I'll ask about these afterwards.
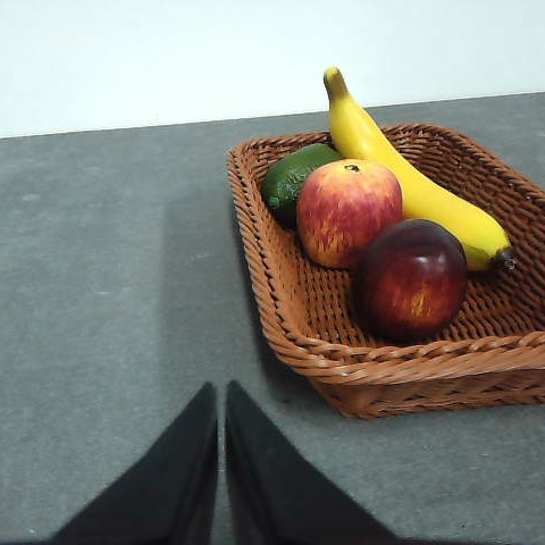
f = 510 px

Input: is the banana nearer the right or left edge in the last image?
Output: right
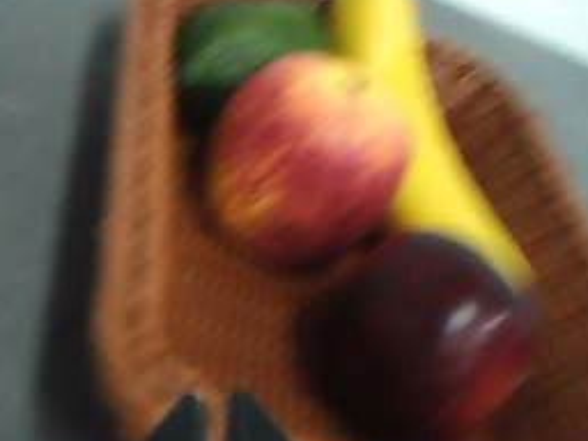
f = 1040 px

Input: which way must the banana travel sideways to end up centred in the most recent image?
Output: left
